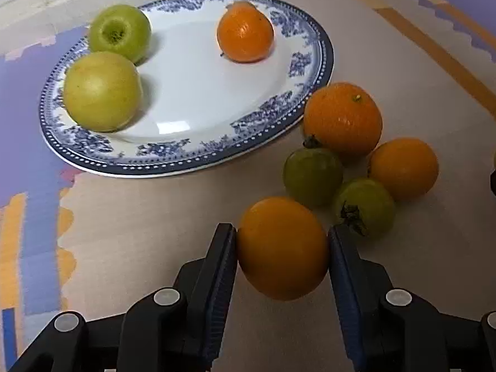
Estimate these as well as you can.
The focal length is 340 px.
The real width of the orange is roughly 1.7 inches.
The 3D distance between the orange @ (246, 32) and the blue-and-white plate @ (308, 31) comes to 2.2 inches.
